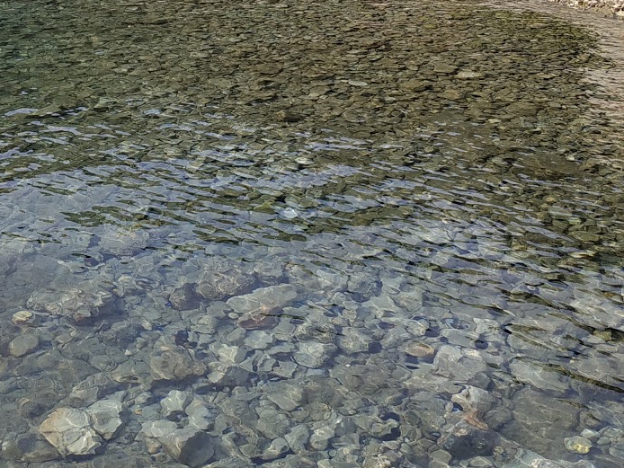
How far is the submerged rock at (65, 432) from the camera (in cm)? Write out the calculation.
Opposite edges: (39, 432), (97, 432)
True size: about 33.8 cm
Size in the image = 97 - 39 = 58 px
Focal length: about 920 px
Depth = focal length * true size / size in the image = 920 * 33.8 / 58 = 536.1 cm
